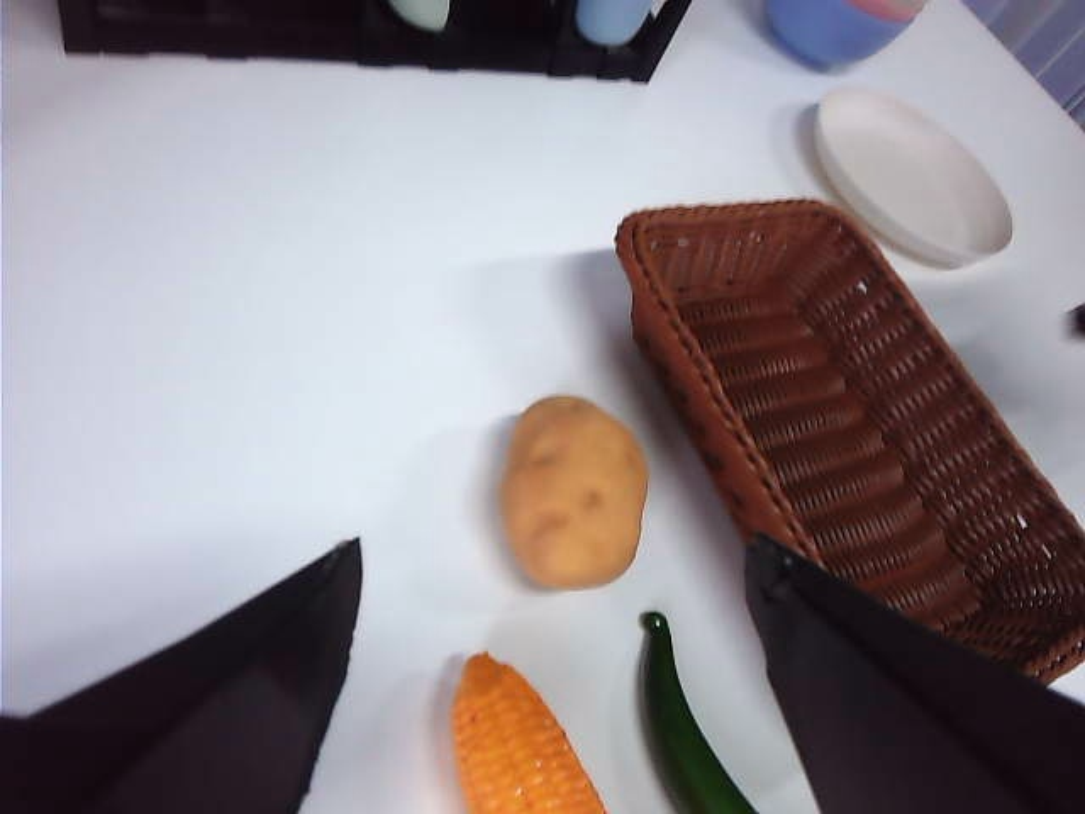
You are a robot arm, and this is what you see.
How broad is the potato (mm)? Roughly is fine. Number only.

64

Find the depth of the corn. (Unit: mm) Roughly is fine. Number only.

270

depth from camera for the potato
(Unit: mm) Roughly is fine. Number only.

316

